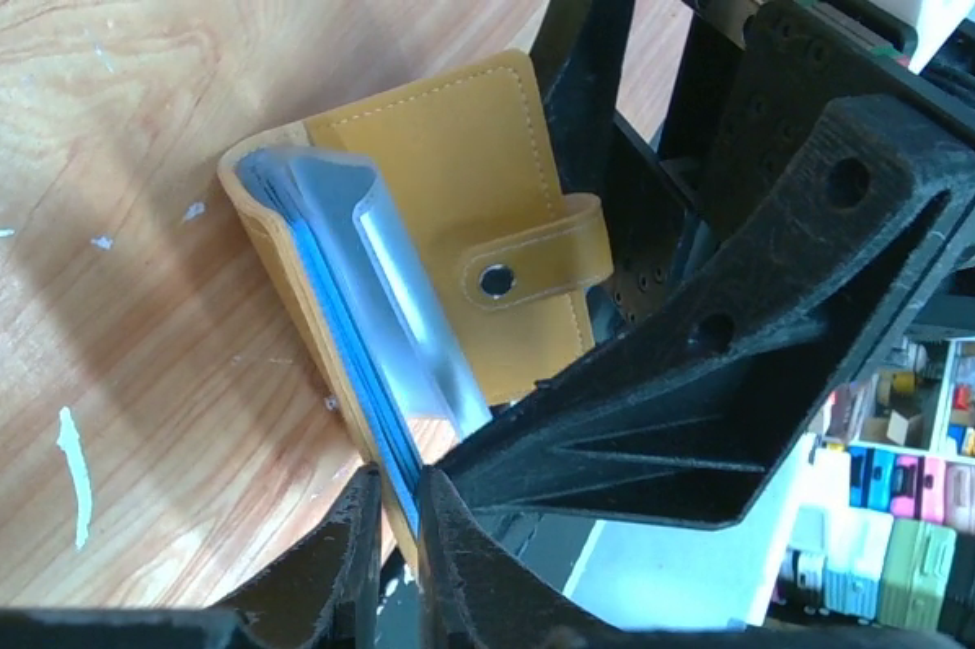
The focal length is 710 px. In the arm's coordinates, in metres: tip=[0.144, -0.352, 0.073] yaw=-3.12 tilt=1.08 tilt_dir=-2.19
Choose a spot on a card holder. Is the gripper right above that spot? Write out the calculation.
Card holder: at (449, 131)
Where the gripper would land: (220, 443)
Gap right in the image ≈ 0.030 m
Gap up in the image ≈ 0.080 m
Image right, in the arm's axes = (cos(yaw), sin(yaw)) = (cos(-3.12), sin(-3.12)) = (-1.000, -0.022)
Image up, in the arm's axes = (-sin(yaw), cos(yaw)) = (0.022, -1.000)
Move = gap right × image right + gap up × image up = 0.030 × (-1.000, -0.022) + 0.080 × (0.022, -1.000) = (-0.028, -0.081) m
Target = tip + move = (0.144, -0.352) + (-0.028, -0.081) = (0.116, -0.433) m
Distance to move = √((-0.028)² + (-0.081)²) = 0.086 m
Lined up (within 0.02 m)? 0.086 ≥ 0.02, so no
